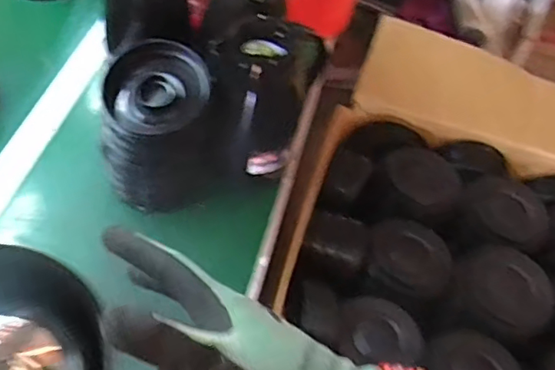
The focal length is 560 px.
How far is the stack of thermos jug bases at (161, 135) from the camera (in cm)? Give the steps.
Endpoints: (161, 38), (161, 212)
Physical size ≈ 20.8 cm
Size in pixels = 212 − 38 = 174 px
Distance = focal length × physical size ÷ size in pixels = 560 × 20.8 ÷ 174 = 66.9 cm
